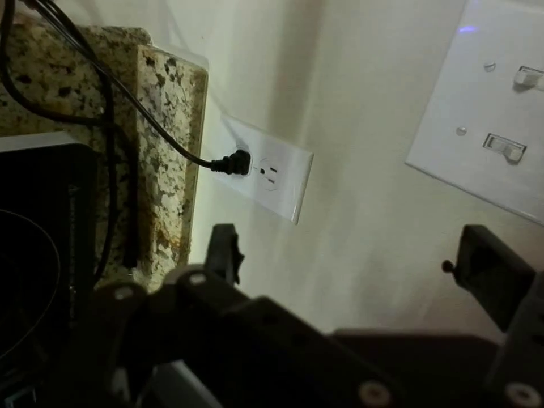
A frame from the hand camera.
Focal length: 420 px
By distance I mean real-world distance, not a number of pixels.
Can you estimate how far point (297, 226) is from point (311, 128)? 10.4 centimeters
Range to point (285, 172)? 41.4 centimeters
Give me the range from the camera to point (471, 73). 28.5 centimeters
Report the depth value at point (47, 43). 42.1 centimeters
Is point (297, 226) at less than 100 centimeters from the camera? Yes
